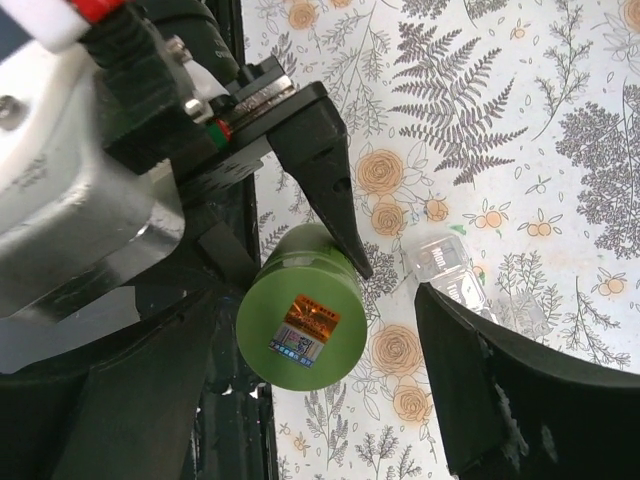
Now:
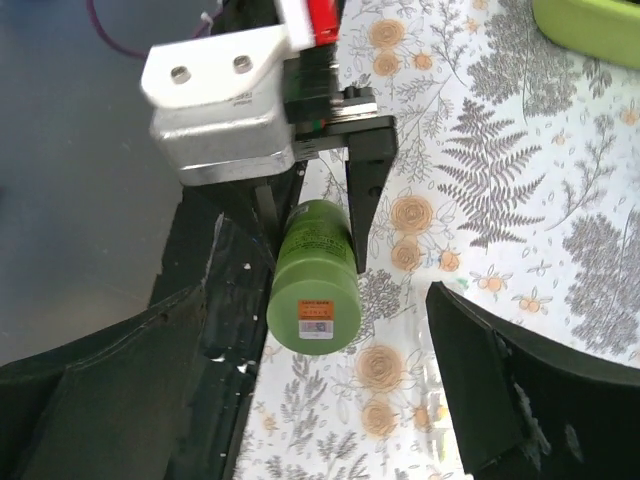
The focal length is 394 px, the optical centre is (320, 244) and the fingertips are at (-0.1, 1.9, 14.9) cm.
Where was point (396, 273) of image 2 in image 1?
[383, 242]
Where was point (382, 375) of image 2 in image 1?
[402, 356]
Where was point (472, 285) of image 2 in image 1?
[470, 228]
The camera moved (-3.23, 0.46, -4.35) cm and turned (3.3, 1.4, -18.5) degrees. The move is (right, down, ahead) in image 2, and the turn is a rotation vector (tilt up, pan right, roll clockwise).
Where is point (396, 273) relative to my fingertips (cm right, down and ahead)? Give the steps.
Match in image 1: (383, 242)
Lens distortion: small
Without the rotation = (383, 242) rotated by (-3.3, -1.4, 18.5) degrees = (367, 283)
Disparity in x = 367 − 396 = -29 px
Pixels from centre = 367 − 320 = 47 px
Depth = (focal length × move right − pixels from centre × move ahead) / disparity = (394 × (-3.23) − 47 × (-4.35)) / (-29) = (-1272.62 − (-204.45)) / (-29) = -1068.17 / (-29) = 36.8 cm
Right of the camera = (x − centre x) × depth / focal length = (396 − 320) × 36.8 / 394 = 7.1 cm
Down from the camera = (y − centre y) × depth / focal length = (273 − 244) × 36.8 / 394 = 2.7 cm
From the fingertips = (right, down, depth) − fingertips = (7.1, 2.7, 36.8) − (-0.1, 1.9, 14.9) = (7.2, 0.8, 21.9) cm
Is that point where the fingertips would close? no
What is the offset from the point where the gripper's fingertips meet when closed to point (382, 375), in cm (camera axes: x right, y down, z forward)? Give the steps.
Match in image 1: (402, 356)
Lens distortion: small
Without the rotation = (402, 356) rotated by (-3.3, -1.4, 18.5) degrees = (350, 399)
Disparity in x = 350 − 382 = -32 px
Pixels from centre = 350 − 320 = 30 px
Depth = (focal length × move right − pixels from centre × move ahead) / disparity = (394 × (-3.23) − 30 × (-4.35)) / (-32) = (-1272.62 − (-130.5)) / (-32) = -1142.12 / (-32) = 35.7 cm
Right of the camera = (x − centre x) × depth / focal length = (382 − 320) × 35.7 / 394 = 5.6 cm
Down from the camera = (y − centre y) × depth / focal length = (375 − 244) × 35.7 / 394 = 11.9 cm
From the fingertips = (right, down, depth) − fingertips = (5.6, 11.9, 35.7) − (-0.1, 1.9, 14.9) = (5.7, 10.0, 20.8) cm
Is that point where the fingertips would close? no
